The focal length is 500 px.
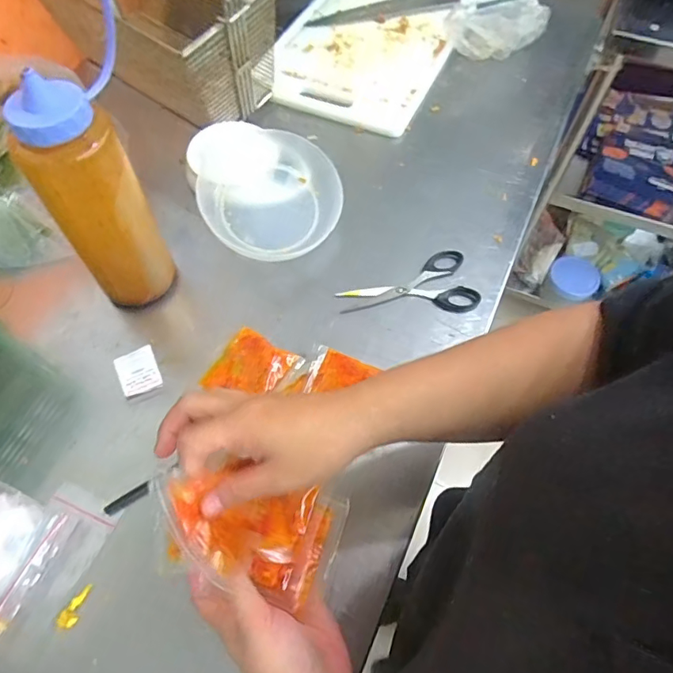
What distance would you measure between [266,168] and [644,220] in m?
0.91

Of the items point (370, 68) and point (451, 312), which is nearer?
point (451, 312)

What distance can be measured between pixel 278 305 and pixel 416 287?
155 millimetres

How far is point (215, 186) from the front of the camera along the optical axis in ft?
1.97

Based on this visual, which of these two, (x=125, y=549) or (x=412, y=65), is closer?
(x=125, y=549)

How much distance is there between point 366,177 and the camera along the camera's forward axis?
638mm

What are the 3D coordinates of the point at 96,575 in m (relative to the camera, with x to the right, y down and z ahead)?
(-0.202, 0.202, 0.415)

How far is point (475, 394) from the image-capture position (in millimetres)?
321

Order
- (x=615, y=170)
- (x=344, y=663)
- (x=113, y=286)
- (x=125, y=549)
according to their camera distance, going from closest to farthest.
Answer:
(x=344, y=663) → (x=125, y=549) → (x=113, y=286) → (x=615, y=170)

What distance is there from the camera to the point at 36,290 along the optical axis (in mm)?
581

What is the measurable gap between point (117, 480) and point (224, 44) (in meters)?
0.49

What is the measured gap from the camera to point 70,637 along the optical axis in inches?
15.39

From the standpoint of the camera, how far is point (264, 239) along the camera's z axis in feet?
1.93

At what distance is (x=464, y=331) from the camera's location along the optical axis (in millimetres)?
542

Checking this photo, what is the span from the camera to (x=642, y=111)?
3.939 ft

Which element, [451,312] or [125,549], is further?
[451,312]

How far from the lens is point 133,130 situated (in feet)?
2.48

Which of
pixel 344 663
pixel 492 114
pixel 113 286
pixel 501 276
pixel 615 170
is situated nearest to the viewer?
pixel 344 663

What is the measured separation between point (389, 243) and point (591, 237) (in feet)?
3.26

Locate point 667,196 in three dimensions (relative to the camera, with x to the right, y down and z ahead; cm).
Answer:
(69.0, -29.1, 106.4)

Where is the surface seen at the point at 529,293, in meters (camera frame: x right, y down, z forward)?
(0.553, -0.124, 1.450)

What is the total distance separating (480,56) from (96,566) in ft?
2.72

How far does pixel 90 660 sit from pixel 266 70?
0.73 m
